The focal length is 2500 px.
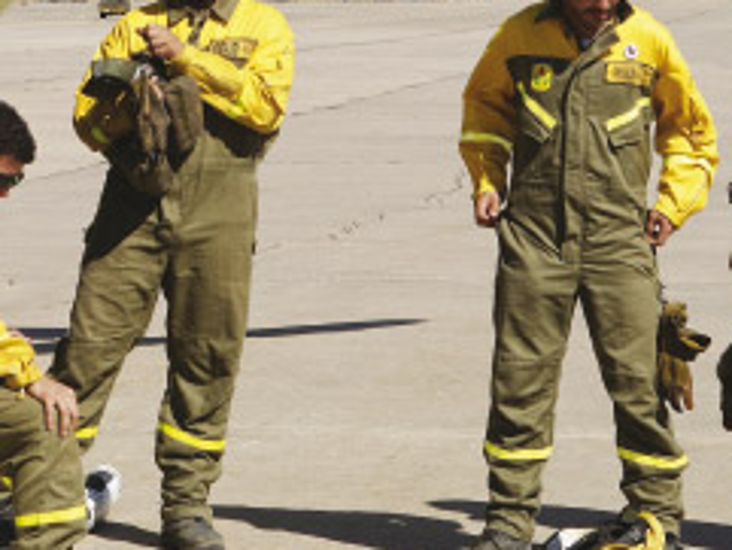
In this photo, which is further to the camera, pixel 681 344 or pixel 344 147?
pixel 344 147

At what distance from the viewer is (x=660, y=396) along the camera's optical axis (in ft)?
22.1

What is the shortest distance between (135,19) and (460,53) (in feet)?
149

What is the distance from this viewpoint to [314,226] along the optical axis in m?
15.9

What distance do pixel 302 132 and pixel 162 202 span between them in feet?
61.2

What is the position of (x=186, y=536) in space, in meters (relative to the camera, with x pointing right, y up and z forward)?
(-0.50, -0.73, 7.02)

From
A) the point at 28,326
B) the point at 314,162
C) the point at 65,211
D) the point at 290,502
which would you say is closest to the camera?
the point at 290,502

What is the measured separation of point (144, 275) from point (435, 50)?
1864 inches

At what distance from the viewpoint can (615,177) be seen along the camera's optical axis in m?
6.76

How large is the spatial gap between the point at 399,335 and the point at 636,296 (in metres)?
4.25

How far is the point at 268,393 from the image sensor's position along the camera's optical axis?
965cm

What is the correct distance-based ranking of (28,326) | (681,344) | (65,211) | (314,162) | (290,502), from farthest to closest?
(314,162) → (65,211) → (28,326) → (290,502) → (681,344)

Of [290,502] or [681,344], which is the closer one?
[681,344]

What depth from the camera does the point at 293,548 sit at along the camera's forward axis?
23.5 feet

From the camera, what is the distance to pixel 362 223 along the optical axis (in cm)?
1614

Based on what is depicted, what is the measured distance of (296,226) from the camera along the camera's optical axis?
15918mm

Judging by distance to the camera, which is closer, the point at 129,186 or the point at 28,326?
the point at 129,186

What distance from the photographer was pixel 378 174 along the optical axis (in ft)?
65.4

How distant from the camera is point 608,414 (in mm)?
9225

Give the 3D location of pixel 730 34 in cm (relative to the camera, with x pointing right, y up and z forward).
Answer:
(929, 616, 6554)

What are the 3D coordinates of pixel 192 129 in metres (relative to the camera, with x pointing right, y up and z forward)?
(-0.47, 0.39, 6.75)

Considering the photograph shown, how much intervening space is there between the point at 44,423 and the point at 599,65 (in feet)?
6.23

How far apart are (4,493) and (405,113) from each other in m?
22.7
